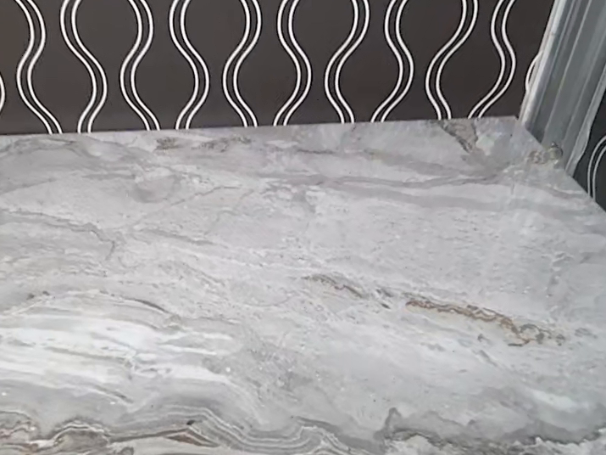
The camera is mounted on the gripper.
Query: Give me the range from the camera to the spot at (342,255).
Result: roughly 329 mm
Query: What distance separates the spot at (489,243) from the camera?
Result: roughly 348 mm
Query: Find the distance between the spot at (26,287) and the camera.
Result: roughly 288 mm
